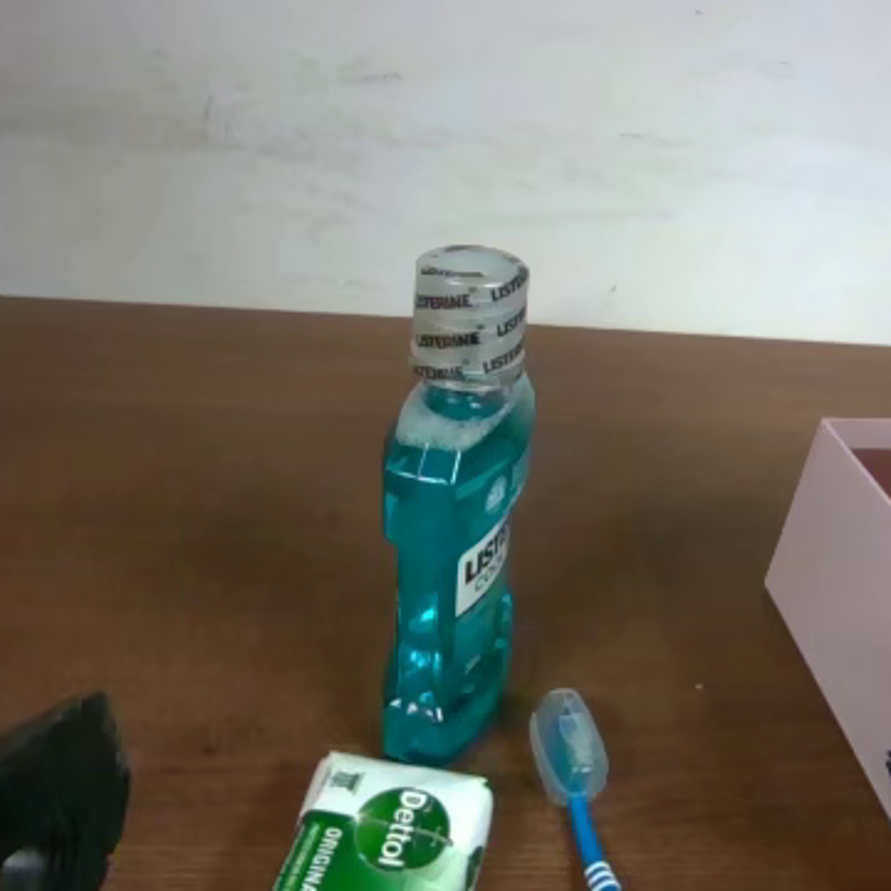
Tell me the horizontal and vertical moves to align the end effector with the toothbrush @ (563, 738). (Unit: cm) right 1.5, down 13.9
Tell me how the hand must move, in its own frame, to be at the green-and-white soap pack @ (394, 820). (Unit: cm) left 3.6, down 12.6, forward 8.9
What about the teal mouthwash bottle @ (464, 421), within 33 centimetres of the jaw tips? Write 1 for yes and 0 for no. 1
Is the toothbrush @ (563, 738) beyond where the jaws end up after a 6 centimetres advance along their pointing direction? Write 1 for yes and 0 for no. 1
